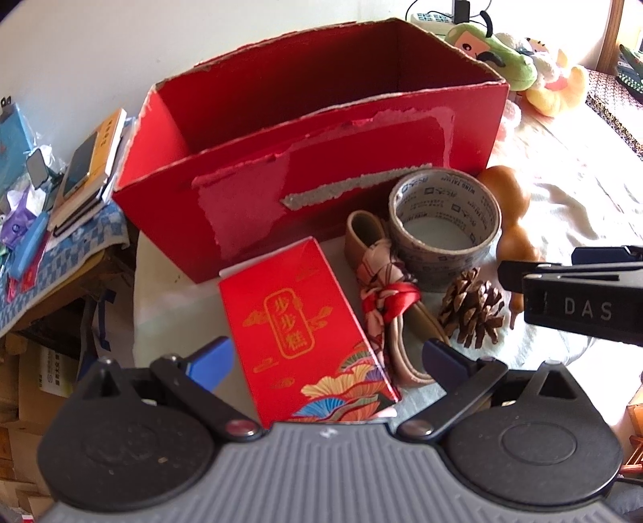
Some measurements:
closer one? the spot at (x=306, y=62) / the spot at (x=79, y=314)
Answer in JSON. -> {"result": "spot at (x=306, y=62)"}
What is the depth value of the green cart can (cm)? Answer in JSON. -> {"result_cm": null}
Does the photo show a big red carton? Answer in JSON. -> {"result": true}
